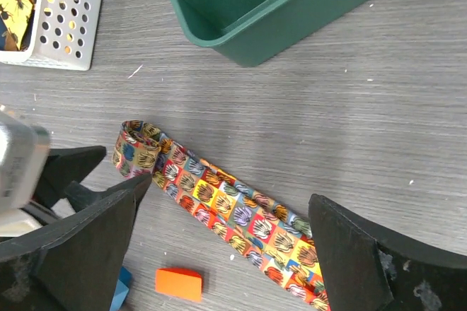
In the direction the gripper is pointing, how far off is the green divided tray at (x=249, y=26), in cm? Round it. Estimated 13 cm.
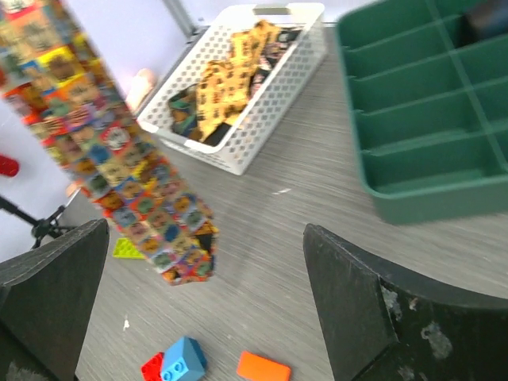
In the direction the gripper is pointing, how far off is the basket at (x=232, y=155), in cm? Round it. Estimated 27 cm.
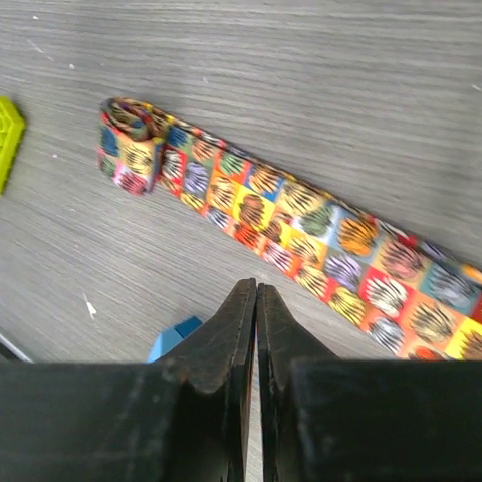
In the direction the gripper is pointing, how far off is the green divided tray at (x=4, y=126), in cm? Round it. Estimated 22 cm.
